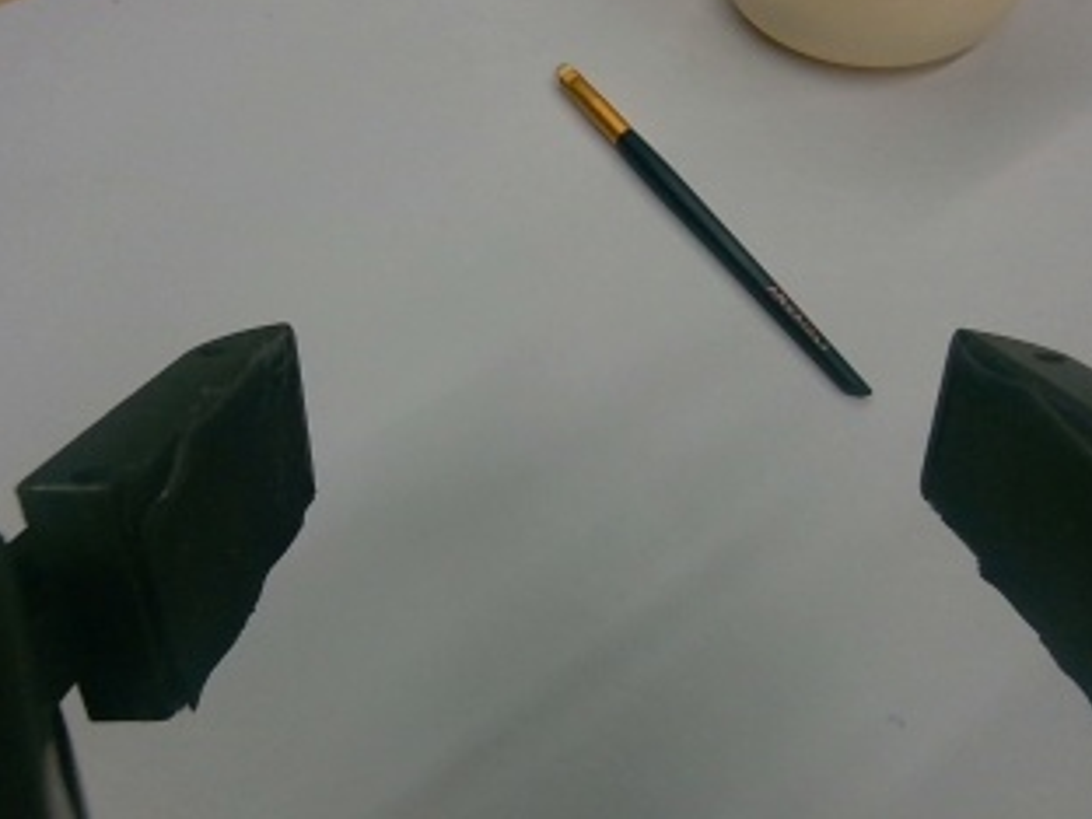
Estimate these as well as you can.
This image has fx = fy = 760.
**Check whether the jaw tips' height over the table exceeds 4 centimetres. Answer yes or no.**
Yes

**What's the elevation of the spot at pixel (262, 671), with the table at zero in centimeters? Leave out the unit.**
0.0

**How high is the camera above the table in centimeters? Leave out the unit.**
17.4

